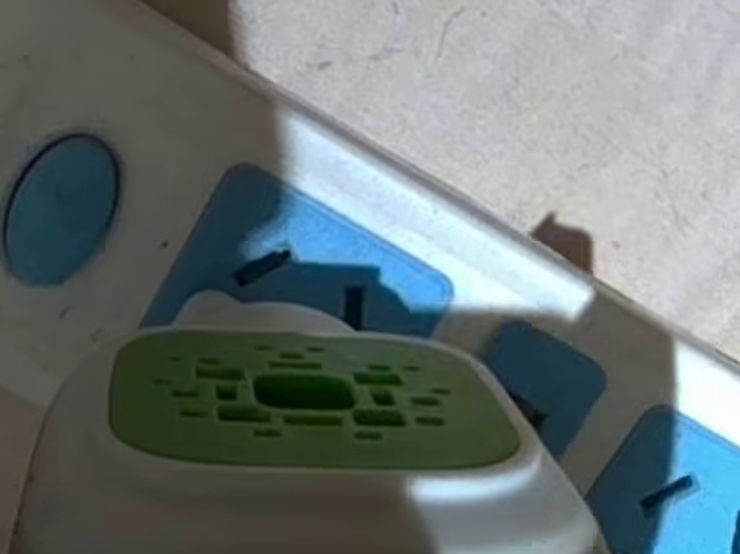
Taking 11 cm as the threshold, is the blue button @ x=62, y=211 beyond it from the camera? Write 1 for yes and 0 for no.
1

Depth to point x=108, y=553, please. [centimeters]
Depth: 8.5 cm.

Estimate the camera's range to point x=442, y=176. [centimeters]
19.7 cm.

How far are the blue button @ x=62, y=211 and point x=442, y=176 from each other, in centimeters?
roughly 6.3 cm

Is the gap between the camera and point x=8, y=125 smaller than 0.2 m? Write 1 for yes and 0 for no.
1

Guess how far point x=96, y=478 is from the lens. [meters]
It's about 0.088 m away.

